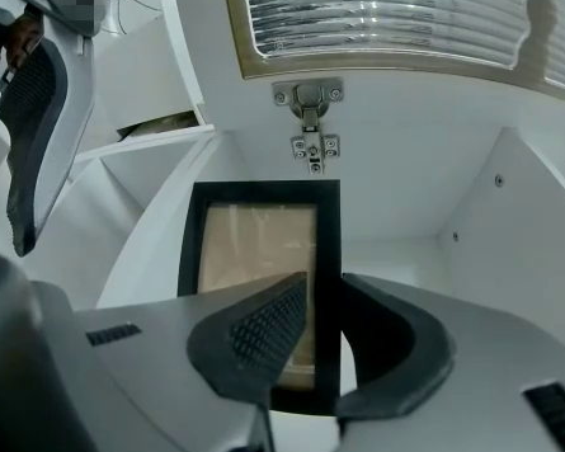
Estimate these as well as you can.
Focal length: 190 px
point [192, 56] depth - 12.5 cm
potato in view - NO
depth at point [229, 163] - 19.3 cm
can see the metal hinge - YES
